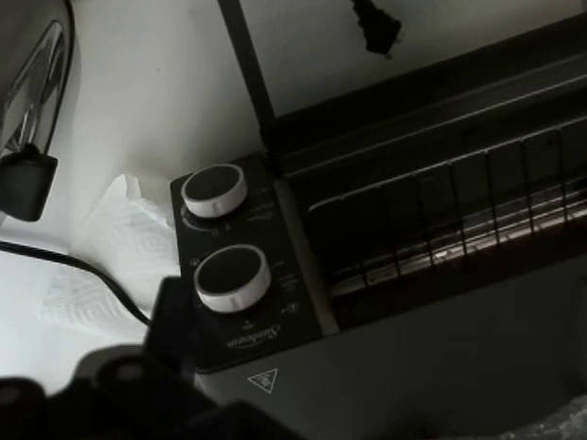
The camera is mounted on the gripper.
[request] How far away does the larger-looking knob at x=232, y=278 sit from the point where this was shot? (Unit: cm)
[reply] Approx. 37.8 centimetres
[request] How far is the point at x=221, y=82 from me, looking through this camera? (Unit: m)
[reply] Approx. 0.486 metres
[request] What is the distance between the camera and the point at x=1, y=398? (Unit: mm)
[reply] Approx. 103 millimetres
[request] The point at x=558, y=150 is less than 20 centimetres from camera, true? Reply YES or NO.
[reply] NO
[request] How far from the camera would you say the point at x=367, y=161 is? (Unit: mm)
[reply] Approx. 473 millimetres
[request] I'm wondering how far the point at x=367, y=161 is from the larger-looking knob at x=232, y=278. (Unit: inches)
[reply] Approx. 5.7 inches
